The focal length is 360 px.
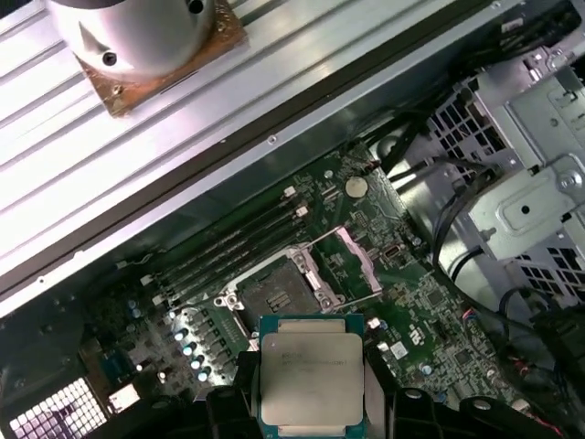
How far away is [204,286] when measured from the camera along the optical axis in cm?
32.9

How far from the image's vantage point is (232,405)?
0.10m

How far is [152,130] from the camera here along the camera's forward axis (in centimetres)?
35.5

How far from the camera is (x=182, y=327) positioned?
327mm

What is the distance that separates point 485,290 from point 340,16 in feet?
0.99

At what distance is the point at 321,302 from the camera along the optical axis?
321mm

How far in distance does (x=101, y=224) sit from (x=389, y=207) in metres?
0.24

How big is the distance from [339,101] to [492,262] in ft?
0.82

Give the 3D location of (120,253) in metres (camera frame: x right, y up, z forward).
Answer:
(-0.123, -0.022, 0.261)

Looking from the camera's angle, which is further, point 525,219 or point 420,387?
point 420,387

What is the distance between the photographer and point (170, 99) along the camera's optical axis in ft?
1.17

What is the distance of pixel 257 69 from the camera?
35.9cm

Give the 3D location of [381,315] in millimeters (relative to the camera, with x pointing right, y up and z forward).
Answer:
(82, -84, 327)

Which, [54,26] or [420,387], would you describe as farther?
[54,26]

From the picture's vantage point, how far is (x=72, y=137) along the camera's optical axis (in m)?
0.35

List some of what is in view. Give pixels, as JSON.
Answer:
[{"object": "cpu cover", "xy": [359, 252]}]

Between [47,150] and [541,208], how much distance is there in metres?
0.43

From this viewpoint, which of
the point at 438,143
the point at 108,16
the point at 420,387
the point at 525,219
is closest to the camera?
the point at 525,219
